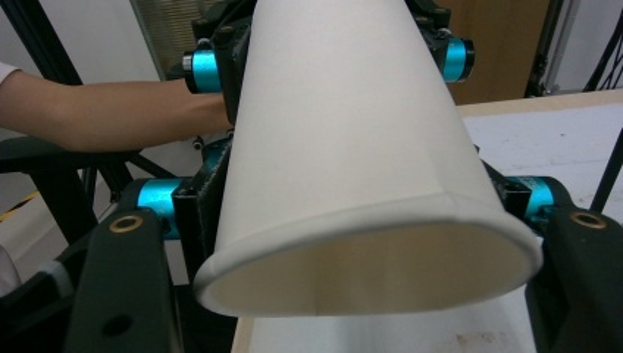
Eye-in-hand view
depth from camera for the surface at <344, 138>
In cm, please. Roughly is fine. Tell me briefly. The camera sees the surface at <344, 138> at a depth of 6 cm.
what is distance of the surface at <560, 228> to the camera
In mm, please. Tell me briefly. Along the camera's viewing axis, the surface at <560, 228> is 68 mm out.
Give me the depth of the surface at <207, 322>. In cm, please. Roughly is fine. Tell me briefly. Looking through the camera, the surface at <207, 322> is about 40 cm away.
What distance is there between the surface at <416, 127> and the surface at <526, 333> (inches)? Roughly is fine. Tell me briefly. The distance of the surface at <416, 127> from the surface at <526, 333> is about 8 in.
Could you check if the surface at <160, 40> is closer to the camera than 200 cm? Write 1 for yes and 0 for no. 0
